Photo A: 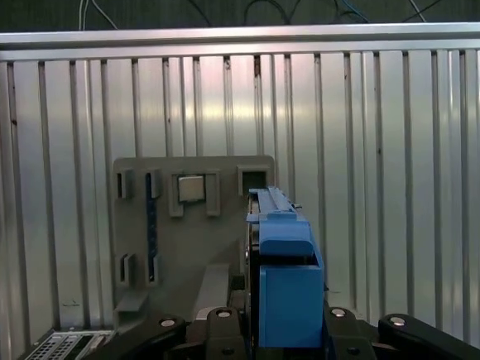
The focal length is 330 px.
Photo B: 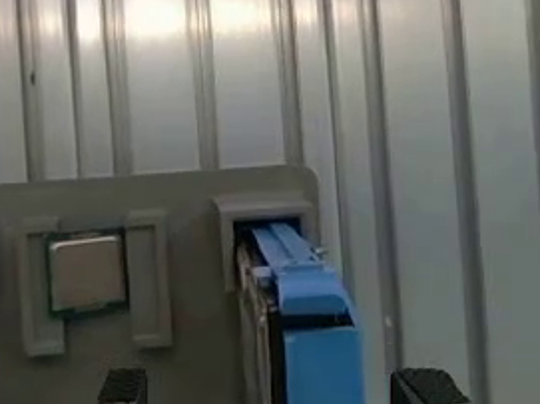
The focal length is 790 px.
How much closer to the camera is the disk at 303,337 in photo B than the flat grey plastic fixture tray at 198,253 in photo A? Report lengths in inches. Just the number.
8.7

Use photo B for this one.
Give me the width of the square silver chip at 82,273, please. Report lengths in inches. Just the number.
1.3

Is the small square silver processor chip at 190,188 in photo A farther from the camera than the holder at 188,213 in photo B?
Yes

